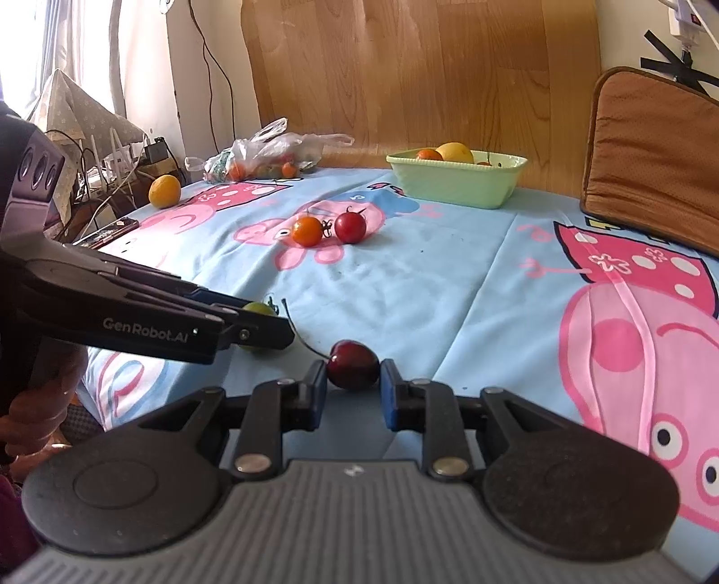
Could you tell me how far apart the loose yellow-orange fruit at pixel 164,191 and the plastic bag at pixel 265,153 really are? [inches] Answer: 8.1
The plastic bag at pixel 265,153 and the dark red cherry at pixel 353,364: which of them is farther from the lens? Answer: plastic bag
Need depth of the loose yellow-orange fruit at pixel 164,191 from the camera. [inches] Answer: 20.6
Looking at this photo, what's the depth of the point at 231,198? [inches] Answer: 20.3
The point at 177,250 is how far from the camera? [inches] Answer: 13.8
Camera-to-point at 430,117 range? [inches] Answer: 21.5
